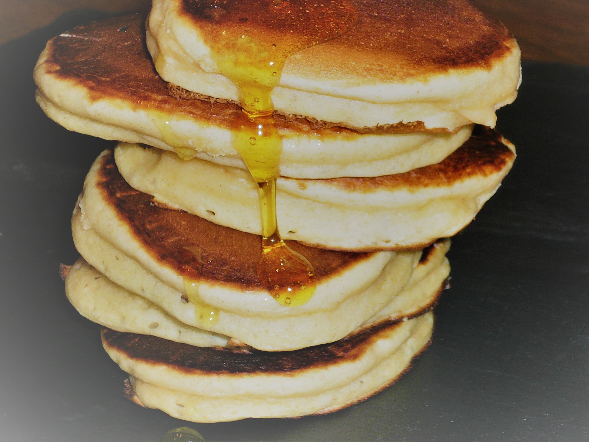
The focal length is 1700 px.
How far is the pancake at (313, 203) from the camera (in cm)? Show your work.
Opposite edges: (123, 177), (514, 159)
Actual size ≈ 11.8 cm
Size in the image = sqrt((514 - 123)^2 + (177 - 159)^2) = 391 px
Distance = focal length * actual size / size in the image = 1700 * 11.8 / 391 = 51.3 cm
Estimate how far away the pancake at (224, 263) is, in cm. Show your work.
Opposite edges: (75, 204), (431, 303)
Actual size ≈ 11.3 cm
Size in the image = sqrt((431 - 75)^2 + (303 - 204)^2) = 370 px
Distance = focal length * actual size / size in the image = 1700 * 11.3 / 370 = 51.9 cm
